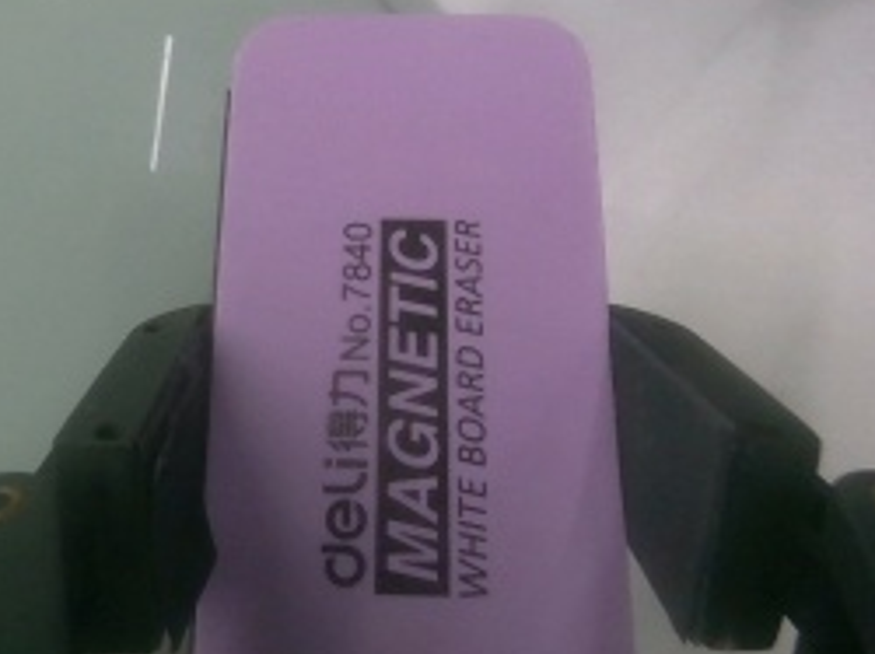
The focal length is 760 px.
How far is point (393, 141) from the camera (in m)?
0.089
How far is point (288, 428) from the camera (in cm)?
8.2
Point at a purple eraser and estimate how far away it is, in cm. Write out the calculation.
Position in the image: (414, 613)
Opposite edges: (215, 375), (607, 375)
Span in the image = 607 − 215 = 392 px
Actual span ≈ 4.3 cm
Depth = focal length × actual span / span in the image = 760 × 4.3 / 392 = 8.3 cm
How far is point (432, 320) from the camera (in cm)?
8.4
